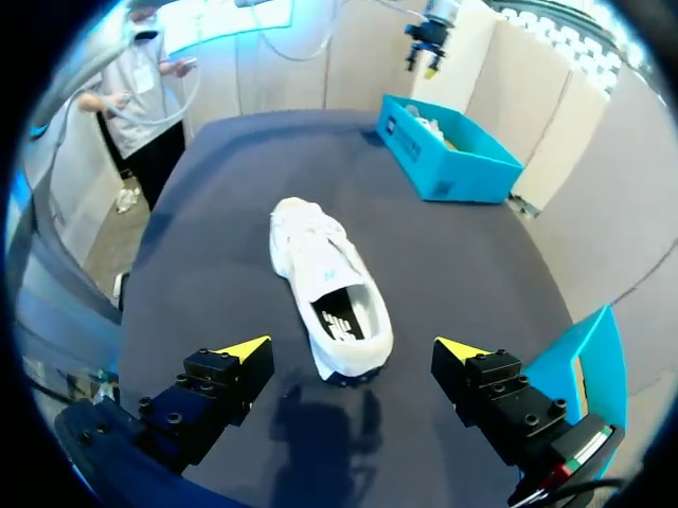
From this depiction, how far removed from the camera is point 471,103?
1.519 meters

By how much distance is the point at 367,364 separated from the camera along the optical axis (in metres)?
0.187

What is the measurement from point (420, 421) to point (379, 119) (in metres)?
0.772

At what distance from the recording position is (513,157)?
1.496 ft

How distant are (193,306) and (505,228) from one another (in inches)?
27.61

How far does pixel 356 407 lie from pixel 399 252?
0.261 m

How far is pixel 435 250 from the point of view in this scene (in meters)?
0.402

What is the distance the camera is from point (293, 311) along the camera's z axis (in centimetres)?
30.1

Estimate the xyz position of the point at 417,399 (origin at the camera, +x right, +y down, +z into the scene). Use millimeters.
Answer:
(88, 189, 252)

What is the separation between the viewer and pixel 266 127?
606 mm

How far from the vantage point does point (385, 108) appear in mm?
562

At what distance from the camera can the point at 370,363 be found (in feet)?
0.617

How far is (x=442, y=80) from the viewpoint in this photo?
1218 mm

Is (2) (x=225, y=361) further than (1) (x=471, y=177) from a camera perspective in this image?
No

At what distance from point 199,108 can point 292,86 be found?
2.814 feet

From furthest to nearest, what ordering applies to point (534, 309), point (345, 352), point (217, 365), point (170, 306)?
point (534, 309) > point (170, 306) > point (345, 352) > point (217, 365)

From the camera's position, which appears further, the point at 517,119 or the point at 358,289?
the point at 517,119

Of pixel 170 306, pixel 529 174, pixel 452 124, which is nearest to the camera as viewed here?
pixel 170 306

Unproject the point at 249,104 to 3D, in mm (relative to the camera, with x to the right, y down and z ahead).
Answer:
(-891, -1340, 1412)

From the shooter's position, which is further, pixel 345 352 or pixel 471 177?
pixel 471 177

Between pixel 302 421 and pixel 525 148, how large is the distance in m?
2.594

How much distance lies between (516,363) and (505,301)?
1.242 feet

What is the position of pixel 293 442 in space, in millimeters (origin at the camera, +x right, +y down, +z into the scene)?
(-74, 227, 201)
